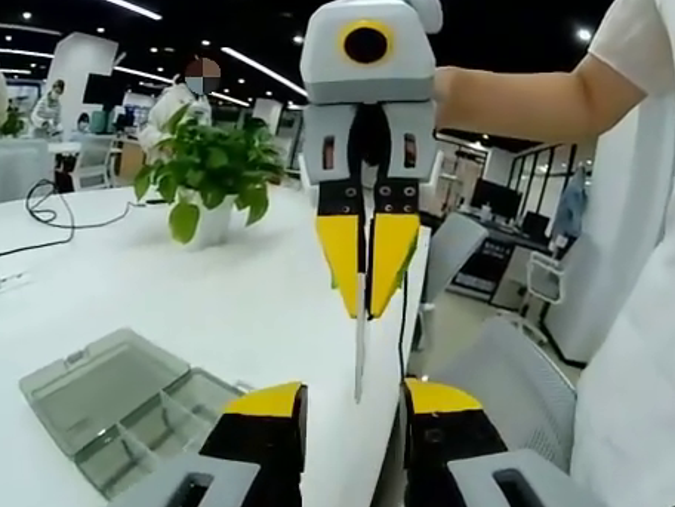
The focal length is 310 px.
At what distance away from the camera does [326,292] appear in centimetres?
61.7

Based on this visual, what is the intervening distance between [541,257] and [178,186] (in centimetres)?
269.5

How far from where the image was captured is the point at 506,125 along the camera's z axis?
260 millimetres

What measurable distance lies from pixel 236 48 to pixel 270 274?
17.462ft

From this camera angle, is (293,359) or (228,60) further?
(228,60)

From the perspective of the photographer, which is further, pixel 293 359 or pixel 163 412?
pixel 293 359

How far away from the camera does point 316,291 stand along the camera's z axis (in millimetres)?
618

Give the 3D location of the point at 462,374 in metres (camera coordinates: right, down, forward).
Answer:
(0.128, 0.126, 0.288)

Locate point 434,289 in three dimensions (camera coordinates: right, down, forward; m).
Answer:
(0.371, 0.140, 1.154)

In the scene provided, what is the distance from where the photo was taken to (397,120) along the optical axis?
0.555ft

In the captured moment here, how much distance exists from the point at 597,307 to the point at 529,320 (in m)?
0.930

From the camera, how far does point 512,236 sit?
2.638 meters

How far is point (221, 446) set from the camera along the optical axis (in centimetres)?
6.7

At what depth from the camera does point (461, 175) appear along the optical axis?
5.444 m

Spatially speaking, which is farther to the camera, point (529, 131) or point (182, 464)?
point (529, 131)

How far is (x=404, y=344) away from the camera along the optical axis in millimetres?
488

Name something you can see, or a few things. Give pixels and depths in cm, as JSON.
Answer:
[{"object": "potted plant", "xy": [212, 175], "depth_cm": 62.1}]

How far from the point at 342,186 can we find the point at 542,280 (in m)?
2.592
